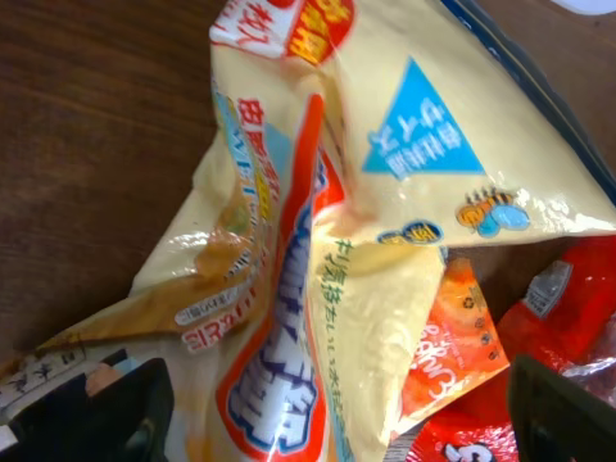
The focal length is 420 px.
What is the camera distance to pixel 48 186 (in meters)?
0.148

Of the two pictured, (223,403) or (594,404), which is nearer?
(594,404)

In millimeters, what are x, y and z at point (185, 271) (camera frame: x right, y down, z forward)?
(-42, 14, 149)

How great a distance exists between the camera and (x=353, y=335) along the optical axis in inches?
5.34

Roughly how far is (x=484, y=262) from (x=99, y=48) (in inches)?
7.30

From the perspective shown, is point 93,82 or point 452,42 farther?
point 93,82

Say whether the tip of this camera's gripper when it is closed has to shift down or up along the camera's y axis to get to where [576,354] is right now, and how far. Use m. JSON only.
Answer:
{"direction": "down", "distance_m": 0.023}

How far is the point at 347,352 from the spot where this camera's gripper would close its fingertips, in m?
0.037

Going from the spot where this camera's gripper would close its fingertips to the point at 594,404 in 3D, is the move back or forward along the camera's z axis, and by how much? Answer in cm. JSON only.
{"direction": "back", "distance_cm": 3.1}

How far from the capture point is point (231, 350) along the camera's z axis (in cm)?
10.5

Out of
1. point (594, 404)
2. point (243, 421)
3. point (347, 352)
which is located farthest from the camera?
point (347, 352)

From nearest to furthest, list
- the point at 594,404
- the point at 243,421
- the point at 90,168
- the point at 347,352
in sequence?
the point at 594,404 → the point at 243,421 → the point at 347,352 → the point at 90,168

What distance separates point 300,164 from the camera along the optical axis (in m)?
0.102

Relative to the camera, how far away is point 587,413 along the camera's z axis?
0.062 m

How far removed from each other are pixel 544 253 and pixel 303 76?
17.4 cm

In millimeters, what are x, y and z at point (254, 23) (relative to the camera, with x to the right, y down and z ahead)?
(-13, -51, 104)

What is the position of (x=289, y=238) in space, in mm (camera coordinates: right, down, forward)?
(-4, 2, 99)

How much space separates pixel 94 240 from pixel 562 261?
8.37 inches

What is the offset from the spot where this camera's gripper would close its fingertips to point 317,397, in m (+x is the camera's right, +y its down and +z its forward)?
(-0.005, 0.006, 0.005)

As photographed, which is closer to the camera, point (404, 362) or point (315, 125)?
point (315, 125)

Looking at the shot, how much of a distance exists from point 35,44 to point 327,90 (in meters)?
0.107

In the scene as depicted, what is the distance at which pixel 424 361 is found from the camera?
16.0 cm

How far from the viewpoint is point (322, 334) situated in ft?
0.394

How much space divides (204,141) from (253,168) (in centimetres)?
5.2

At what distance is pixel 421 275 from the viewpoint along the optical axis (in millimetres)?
144

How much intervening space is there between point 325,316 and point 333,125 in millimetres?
56

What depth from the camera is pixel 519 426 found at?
0.278 feet
